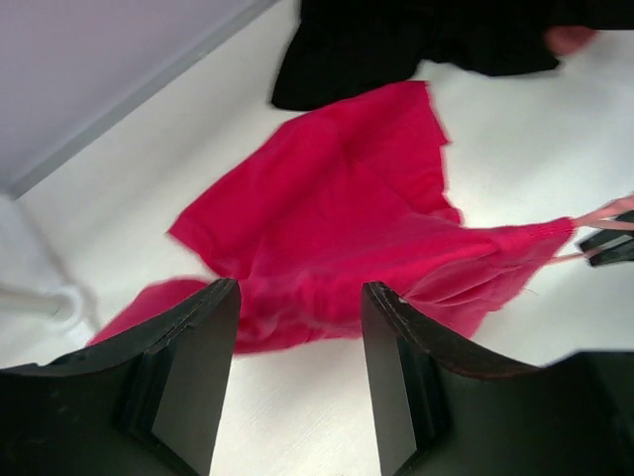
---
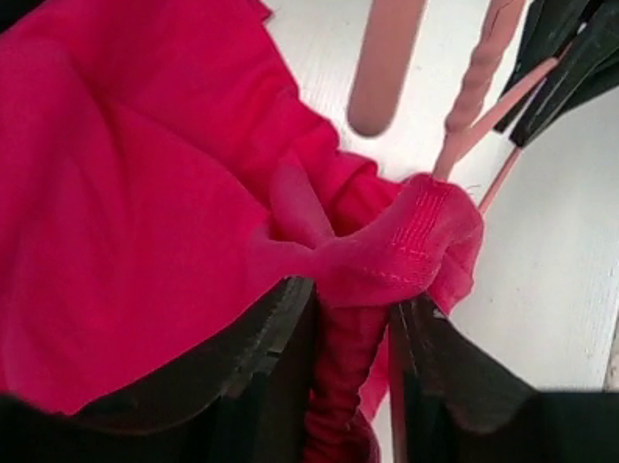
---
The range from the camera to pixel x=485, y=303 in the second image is 0.457 m.
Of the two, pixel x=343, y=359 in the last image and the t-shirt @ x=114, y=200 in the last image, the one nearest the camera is pixel x=343, y=359 in the last image.
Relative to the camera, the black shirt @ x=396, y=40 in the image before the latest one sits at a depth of 0.550 m.
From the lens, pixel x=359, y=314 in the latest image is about 0.129 m away.
